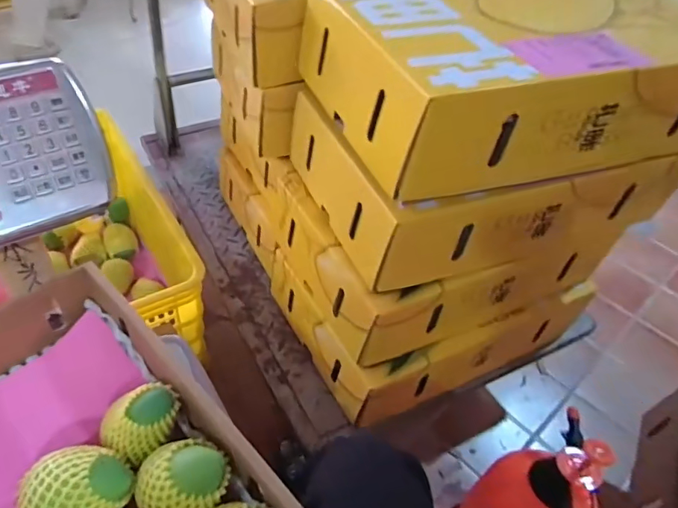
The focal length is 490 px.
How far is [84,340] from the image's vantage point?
1.791 feet

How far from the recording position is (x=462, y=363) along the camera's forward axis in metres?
0.778

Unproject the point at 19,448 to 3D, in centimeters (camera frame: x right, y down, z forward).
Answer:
(-34.8, 21.3, 47.8)

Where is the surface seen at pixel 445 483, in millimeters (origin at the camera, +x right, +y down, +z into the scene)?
(186, 414, 919)

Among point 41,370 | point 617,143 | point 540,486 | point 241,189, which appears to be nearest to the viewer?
point 41,370

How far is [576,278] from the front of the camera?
81.4cm

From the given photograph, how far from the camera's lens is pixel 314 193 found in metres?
0.717

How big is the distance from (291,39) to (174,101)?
1.660 feet

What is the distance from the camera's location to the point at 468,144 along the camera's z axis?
19.84 inches

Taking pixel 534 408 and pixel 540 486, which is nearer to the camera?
pixel 540 486

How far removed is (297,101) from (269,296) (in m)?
0.349

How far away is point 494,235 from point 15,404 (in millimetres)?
599

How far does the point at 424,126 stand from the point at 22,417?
528 millimetres

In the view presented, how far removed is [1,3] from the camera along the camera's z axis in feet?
5.856

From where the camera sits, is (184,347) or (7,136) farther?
(184,347)

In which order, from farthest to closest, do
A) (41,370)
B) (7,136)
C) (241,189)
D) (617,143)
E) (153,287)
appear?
1. (153,287)
2. (241,189)
3. (617,143)
4. (41,370)
5. (7,136)

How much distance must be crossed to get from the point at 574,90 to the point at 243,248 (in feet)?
2.034

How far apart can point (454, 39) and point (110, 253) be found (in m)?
0.876

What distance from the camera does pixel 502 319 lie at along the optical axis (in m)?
0.780

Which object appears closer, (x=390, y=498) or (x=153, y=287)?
(x=390, y=498)

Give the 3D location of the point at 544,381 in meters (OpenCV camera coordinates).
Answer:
(0.418, 0.269, 1.109)

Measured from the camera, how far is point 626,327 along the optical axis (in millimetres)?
1253

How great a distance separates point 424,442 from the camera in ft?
3.222
